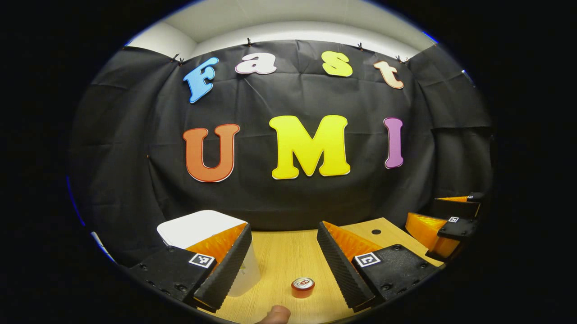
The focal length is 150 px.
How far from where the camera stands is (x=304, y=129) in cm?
57.7

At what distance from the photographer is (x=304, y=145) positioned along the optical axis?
0.576m

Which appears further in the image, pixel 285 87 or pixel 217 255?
pixel 285 87

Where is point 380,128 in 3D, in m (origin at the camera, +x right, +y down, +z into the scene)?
(0.452, -0.200, 0.576)

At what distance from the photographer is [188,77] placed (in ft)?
1.891

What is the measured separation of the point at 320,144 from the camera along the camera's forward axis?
1.890ft

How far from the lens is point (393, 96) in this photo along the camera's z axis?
1.800 ft

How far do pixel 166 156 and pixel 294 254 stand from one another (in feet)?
2.750

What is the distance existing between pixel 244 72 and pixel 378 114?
73.1 centimetres

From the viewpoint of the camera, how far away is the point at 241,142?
1.908 feet

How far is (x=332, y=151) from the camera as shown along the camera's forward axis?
578mm

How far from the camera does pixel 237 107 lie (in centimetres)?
58.7

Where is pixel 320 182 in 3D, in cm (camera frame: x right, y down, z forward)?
(13.6, 8.4, 57.8)

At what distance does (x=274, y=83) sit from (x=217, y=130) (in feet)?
1.215

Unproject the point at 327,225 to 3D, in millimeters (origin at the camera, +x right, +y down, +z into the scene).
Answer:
(39, 68, 128)

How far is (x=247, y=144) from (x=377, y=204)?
707 mm

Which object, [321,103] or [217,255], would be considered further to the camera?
[321,103]

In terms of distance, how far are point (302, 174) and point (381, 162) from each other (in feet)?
1.273

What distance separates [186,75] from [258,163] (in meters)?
0.845

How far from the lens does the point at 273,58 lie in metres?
0.584
